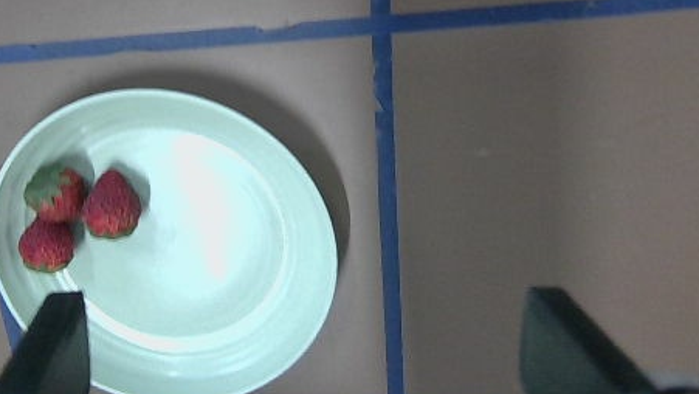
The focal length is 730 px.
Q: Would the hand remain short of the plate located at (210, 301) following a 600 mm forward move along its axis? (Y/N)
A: N
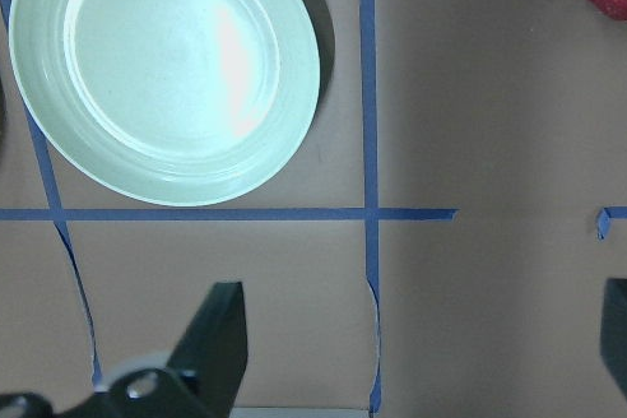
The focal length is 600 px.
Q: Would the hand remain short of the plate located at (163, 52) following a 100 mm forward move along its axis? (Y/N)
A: Y
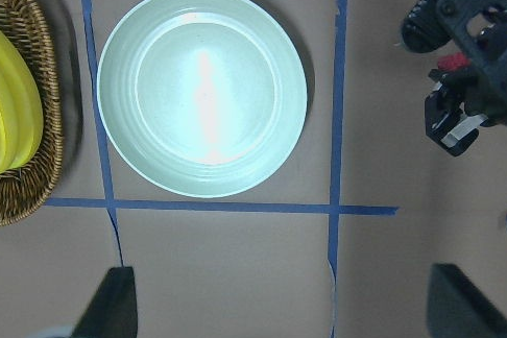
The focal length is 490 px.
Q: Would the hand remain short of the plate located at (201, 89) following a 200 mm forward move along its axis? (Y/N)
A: Y
